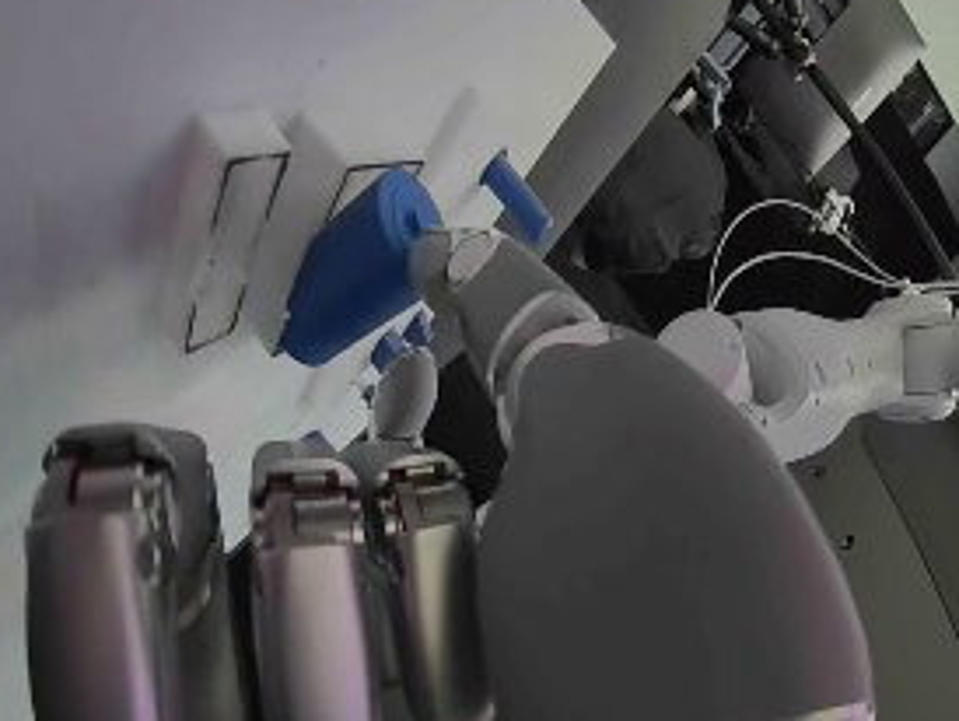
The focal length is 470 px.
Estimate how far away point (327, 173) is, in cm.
11.5
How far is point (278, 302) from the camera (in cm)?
13.8
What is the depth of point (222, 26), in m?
0.074
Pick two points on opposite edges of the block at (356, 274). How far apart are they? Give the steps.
Real span ≈ 6.6 cm
Edges: (277, 346), (435, 204)
Span in the image = √((435 − 277)² + (346 − 204)²) = 212 px
